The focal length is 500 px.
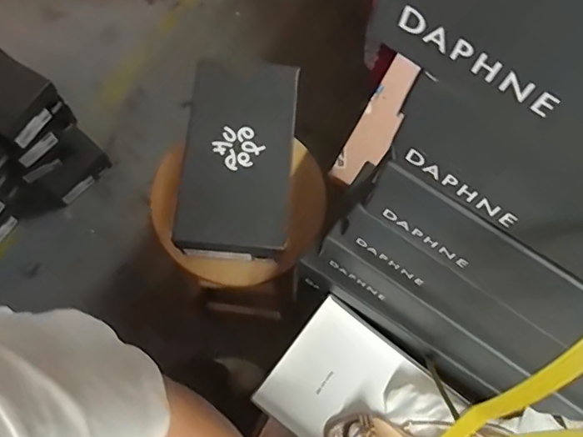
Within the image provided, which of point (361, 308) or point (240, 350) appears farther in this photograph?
point (240, 350)

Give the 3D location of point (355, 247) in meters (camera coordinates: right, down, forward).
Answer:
(0.061, 0.028, 0.481)

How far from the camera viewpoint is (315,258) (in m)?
0.59

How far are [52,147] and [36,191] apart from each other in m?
0.15

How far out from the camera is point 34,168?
1269mm

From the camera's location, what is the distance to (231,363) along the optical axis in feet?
4.08

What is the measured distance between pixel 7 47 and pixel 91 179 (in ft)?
1.81

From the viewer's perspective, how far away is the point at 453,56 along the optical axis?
21.2 centimetres

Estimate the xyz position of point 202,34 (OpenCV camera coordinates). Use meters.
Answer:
(-0.275, -0.570, 1.551)

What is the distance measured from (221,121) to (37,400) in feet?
1.85

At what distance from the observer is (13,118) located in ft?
3.53

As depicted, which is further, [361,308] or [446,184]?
[361,308]

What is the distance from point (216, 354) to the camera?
124.0 centimetres

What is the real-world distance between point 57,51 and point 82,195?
19.85 inches

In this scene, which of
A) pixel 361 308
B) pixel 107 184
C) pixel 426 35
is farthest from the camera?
pixel 107 184

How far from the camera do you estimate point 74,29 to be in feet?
5.18

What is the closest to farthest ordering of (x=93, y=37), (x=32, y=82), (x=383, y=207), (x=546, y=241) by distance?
(x=546, y=241) → (x=383, y=207) → (x=32, y=82) → (x=93, y=37)

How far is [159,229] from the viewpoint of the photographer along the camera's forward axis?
756 millimetres

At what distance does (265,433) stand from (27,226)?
1035mm

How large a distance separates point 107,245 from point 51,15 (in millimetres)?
828

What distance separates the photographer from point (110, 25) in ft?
5.17

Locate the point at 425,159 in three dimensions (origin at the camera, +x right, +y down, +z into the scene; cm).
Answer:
(7.9, -3.5, 29.6)

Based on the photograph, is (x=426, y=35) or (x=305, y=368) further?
(x=305, y=368)
